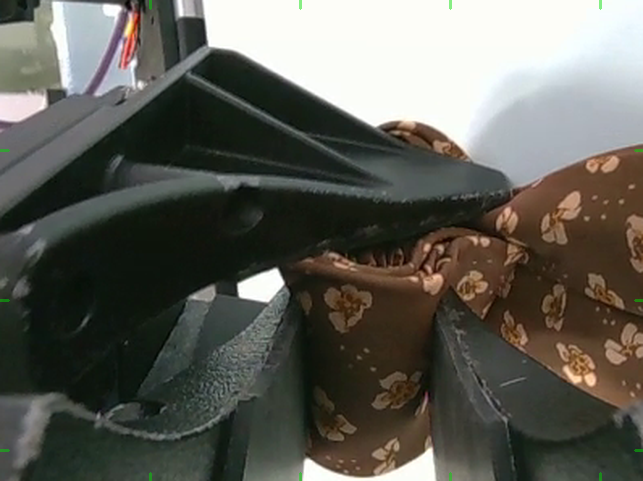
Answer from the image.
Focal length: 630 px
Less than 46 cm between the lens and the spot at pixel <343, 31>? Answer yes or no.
Yes.
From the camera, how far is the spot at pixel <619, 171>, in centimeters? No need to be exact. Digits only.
13
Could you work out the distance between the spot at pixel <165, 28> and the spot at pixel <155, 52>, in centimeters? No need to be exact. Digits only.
2
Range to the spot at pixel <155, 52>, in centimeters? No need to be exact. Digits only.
43
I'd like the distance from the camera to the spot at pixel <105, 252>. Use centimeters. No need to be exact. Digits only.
8
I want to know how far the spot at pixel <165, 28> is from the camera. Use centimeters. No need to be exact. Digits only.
41
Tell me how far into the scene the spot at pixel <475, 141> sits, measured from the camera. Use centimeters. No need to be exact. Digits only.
19
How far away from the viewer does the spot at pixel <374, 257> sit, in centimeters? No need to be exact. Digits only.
13
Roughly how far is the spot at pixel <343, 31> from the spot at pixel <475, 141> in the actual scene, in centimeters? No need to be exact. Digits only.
9
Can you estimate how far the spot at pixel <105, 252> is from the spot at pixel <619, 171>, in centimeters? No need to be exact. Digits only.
10
